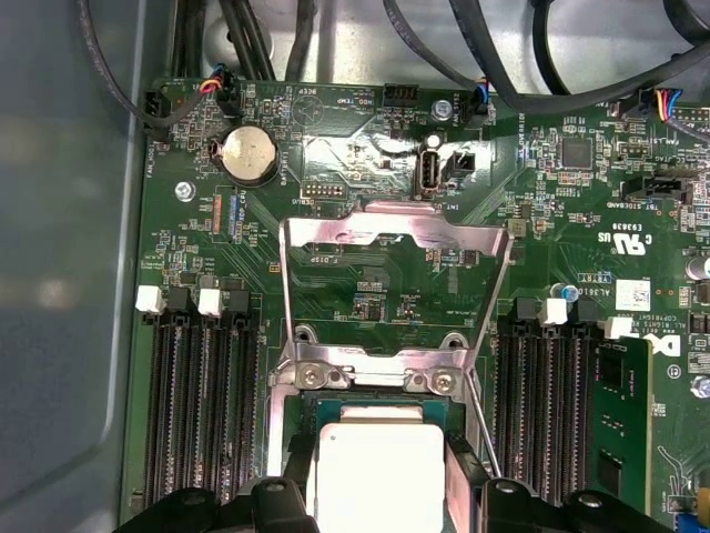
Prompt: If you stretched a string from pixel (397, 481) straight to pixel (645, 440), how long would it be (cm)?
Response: 7.6 centimeters

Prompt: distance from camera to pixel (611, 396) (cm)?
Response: 14.4 centimeters

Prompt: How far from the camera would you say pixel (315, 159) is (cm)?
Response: 16.5 centimeters

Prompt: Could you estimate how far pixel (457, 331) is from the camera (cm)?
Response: 16.1 centimeters

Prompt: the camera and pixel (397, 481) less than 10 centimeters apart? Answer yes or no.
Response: No

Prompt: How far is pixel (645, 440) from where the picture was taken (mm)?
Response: 128 millimeters

